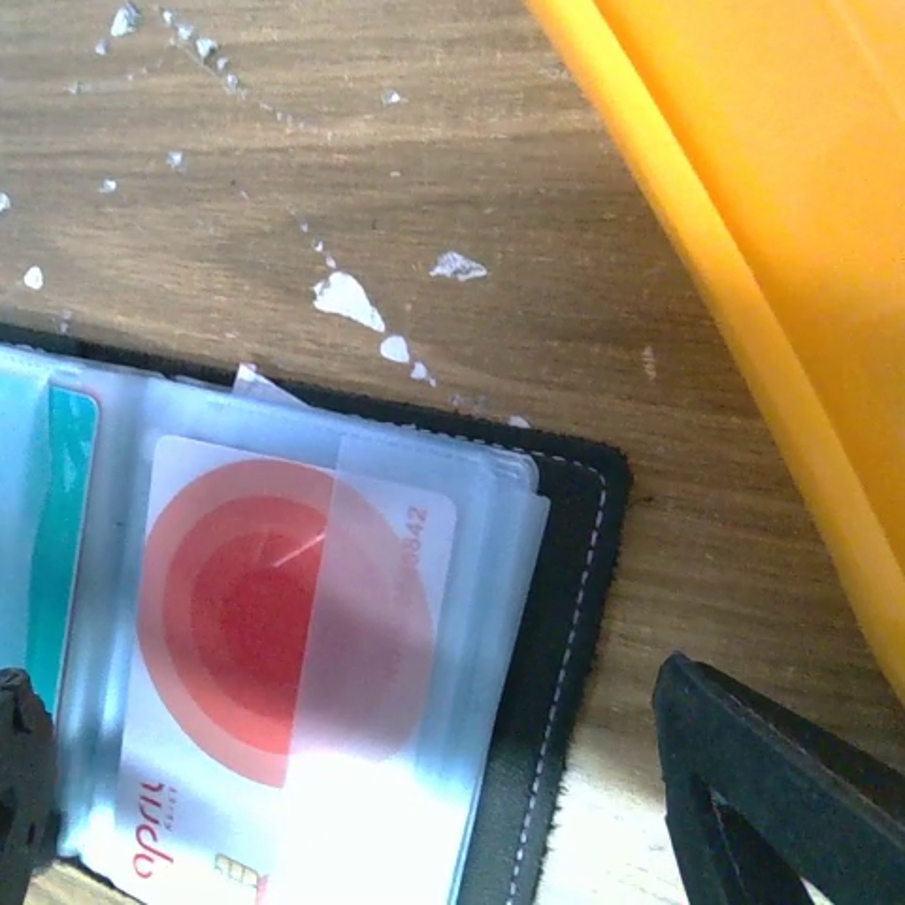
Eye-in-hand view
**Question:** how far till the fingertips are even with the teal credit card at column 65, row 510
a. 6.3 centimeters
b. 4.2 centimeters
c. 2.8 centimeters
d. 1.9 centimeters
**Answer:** b.

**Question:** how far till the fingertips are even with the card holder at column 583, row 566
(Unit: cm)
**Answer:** 1.9 centimeters.

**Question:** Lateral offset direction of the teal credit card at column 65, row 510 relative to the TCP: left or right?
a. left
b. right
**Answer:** a.

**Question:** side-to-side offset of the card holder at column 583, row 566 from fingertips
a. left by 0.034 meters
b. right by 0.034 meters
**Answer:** b.

